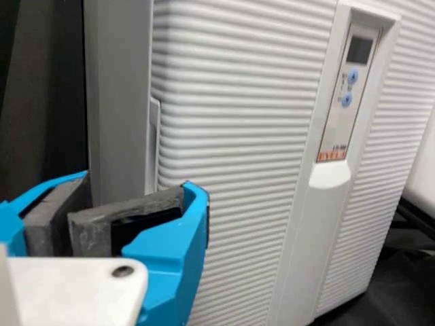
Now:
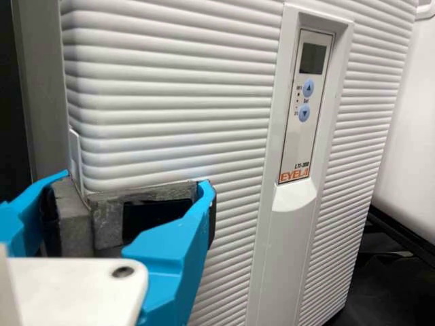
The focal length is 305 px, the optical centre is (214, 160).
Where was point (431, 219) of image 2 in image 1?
out of view
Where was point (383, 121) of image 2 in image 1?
[422, 115]
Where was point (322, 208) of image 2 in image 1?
[354, 190]
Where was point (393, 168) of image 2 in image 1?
[427, 160]
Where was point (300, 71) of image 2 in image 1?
[347, 61]
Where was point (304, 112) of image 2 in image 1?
[347, 99]
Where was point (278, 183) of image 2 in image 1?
[316, 161]
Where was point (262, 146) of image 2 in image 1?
[305, 128]
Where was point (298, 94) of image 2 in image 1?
[343, 82]
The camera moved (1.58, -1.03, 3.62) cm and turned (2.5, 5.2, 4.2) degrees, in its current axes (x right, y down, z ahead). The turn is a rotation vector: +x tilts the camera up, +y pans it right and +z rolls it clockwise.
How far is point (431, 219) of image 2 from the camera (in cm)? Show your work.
In image 1: out of view, so can't triangulate
Depth ≈ 36.0 cm
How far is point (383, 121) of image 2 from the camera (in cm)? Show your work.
In image 1: (422, 115)
Lens distortion: small
With the camera's turn undone = (422, 115) rotated by (-2.5, -5.2, -4.2) degrees = (380, 117)
Disparity in y = 117 - 121 = -4 px, too small to triangulate
Depth ≈ 34.6 cm
